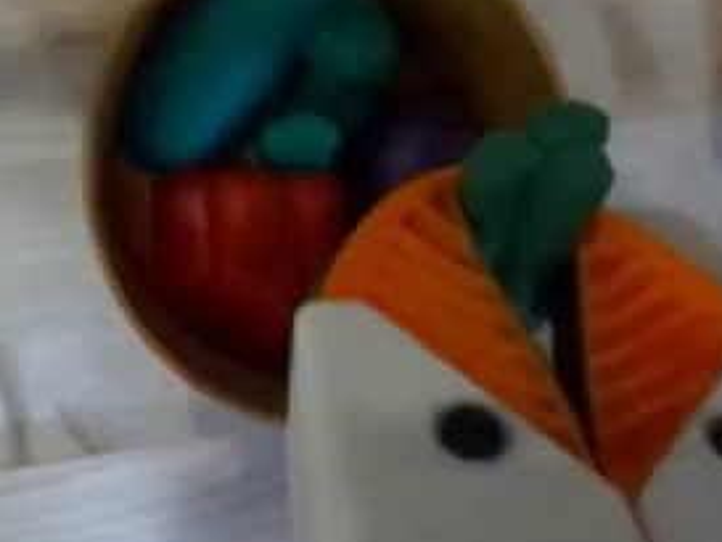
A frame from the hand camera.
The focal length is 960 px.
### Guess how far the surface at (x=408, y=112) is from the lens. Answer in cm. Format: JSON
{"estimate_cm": 31.2}

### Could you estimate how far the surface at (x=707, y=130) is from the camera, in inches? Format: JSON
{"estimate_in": 16.1}

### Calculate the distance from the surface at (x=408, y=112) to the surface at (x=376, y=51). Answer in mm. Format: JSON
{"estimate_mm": 23}

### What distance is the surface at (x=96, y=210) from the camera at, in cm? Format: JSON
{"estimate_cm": 26.4}

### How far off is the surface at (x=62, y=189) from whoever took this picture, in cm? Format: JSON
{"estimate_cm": 35.1}

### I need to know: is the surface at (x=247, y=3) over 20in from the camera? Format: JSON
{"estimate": false}

